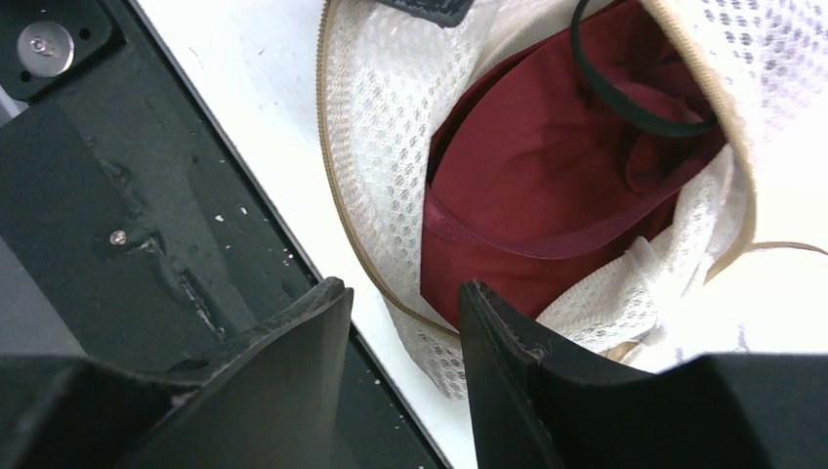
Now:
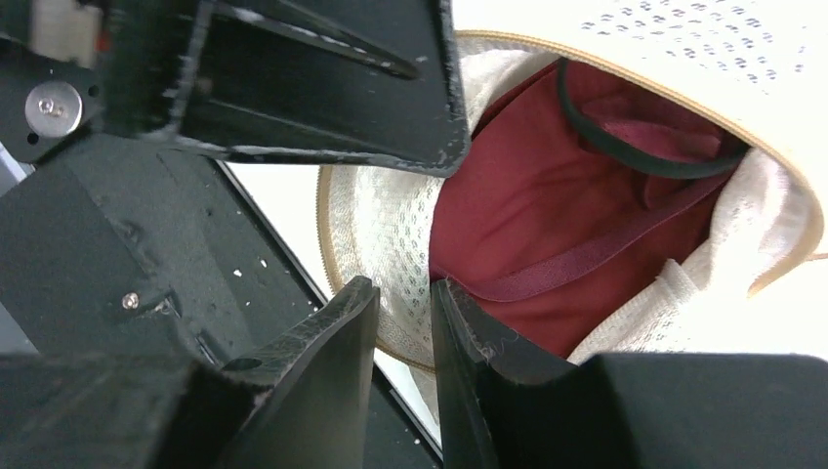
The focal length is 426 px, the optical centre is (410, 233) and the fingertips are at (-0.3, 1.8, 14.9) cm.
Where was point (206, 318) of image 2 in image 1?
[188, 258]
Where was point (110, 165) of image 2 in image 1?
[101, 108]
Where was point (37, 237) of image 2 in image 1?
[30, 173]
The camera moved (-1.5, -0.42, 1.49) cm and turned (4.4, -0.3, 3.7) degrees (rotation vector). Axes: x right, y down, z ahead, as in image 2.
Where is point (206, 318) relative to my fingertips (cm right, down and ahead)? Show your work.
Match in image 1: (188, 258)
Lens distortion: small
Corrected for the turn = (188, 258) rotated by (-4.4, 0.3, -3.7) degrees = (192, 305)
Disparity in x = 192 - 206 = -14 px
Pixels from centre = 192 - 410 = -218 px
Depth = (focal length × move right - pixels from centre × move ahead) / disparity = (426 × (-1.5) - (-218) × 1.49) / (-14) = (-639 - (-324.82)) / (-14) = -314.18 / (-14) = 22.4 cm
Right of the camera ≈ -10.9 cm
Down from the camera ≈ 4.5 cm
From the fingertips = (right, down, depth) - fingertips = (-10.9, 4.5, 22.4) - (-0.3, 1.8, 14.9) = (-10.6, 2.7, 7.5) cm
Would closing now pinch that exact spot? no
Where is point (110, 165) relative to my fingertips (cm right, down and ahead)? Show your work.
Match in image 1: (101, 108)
Lens distortion: small
Corrected for the turn = (101, 108) rotated by (-4.4, 0.3, -3.7) degrees = (104, 163)
Disparity in x = 104 - 110 = -6 px, too small to triangulate
Estimated depth ≈ 22.5 cm
Right of the camera ≈ -16.1 cm
Down from the camera ≈ -3.7 cm
From the fingertips = (right, down, depth) - fingertips = (-16.1, -3.7, 22.5) - (-0.3, 1.8, 14.9) = (-15.8, -5.5, 7.6) cm
Would closing now pinch that exact spot? no
